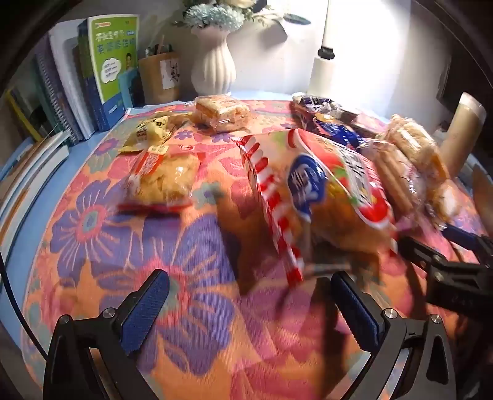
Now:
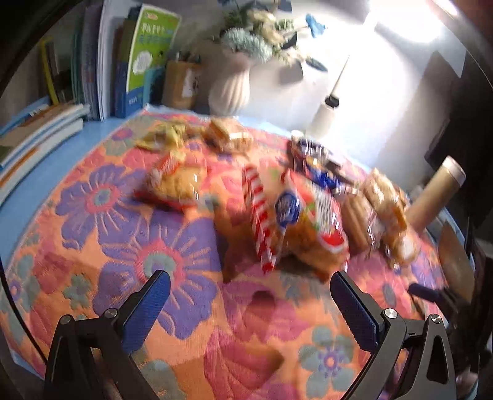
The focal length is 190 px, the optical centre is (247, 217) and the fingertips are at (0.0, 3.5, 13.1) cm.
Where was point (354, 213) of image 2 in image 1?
[389, 170]
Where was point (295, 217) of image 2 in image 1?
[320, 191]
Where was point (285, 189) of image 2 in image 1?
[298, 156]
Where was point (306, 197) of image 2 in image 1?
[329, 161]
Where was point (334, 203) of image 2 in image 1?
[366, 162]
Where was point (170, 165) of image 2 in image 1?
[149, 164]
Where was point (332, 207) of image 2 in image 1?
[365, 167]
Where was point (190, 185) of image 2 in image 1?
[177, 181]
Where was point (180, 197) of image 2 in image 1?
[167, 198]
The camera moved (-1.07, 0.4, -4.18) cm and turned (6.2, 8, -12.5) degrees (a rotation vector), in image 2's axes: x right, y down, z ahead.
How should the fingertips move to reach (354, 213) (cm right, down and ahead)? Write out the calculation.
In image 1: (389, 170)
Lens distortion: too large to triangulate
Depth by eye ≈ 18.2 cm
Right of the camera ≈ 11.5 cm
Down from the camera ≈ -0.5 cm
Offset = (right, down, depth) - fingertips = (11.5, -0.5, 18.2) - (0.0, 3.5, 13.1) = (11.5, -4.0, 5.1) cm
Between the fingers? no
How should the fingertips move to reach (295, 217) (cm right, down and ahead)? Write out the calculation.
In image 1: (320, 191)
Lens distortion: small
Without the rotation = (320, 191) rotated by (-6.2, -8, 12.5) degrees = (292, 225)
Shift in y = 225 - 217 = 8 px, too small to triangulate
Depth by eye ≈ 12.4 cm
Right of the camera = (x - centre x) × depth / focal length = (295 - 247) × 12.4 / 190 = 3.1 cm
Down from the camera = (y - centre y) × depth / focal length = (217 - 217) × 12.4 / 190 = 0.0 cm
Offset = (right, down, depth) - fingertips = (3.1, 0.0, 12.4) - (0.0, 3.5, 13.1) = (3.1, -3.5, -0.7) cm
Between the fingers? no
